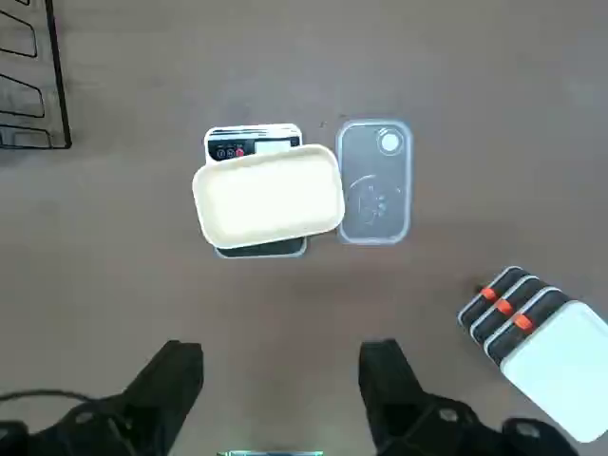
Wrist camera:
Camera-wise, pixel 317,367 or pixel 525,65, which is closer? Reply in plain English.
Pixel 525,65 is closer to the camera.
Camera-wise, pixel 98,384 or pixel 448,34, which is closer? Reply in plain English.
Pixel 448,34 is closer to the camera.
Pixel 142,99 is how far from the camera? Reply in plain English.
Maybe 56.1 cm.
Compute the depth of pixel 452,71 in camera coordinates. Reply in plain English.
Its depth is about 53.6 cm.
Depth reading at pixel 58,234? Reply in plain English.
About 61.1 cm from the camera.
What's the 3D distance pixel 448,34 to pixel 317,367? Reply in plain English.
Around 56.7 cm, point to point.
